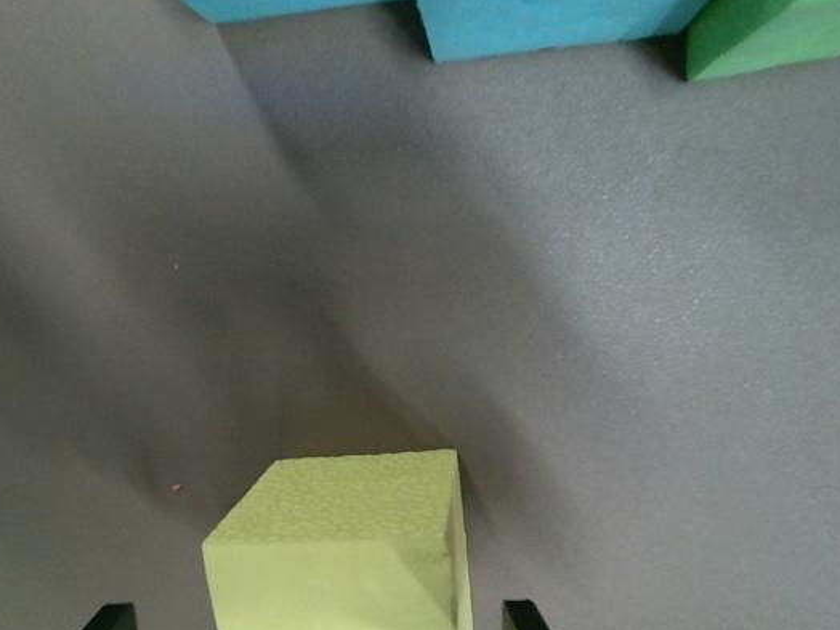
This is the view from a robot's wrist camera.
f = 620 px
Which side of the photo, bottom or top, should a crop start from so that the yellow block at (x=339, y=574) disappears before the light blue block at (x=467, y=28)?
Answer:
bottom
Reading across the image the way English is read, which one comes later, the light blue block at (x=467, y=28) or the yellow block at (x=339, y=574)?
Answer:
the light blue block
